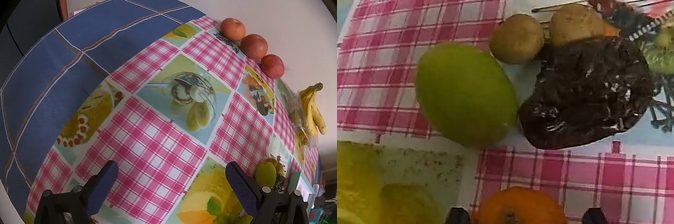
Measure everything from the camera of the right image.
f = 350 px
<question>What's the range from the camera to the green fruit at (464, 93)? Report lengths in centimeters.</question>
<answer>13.3 centimeters.</answer>
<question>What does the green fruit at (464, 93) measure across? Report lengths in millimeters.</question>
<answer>39 millimeters.</answer>
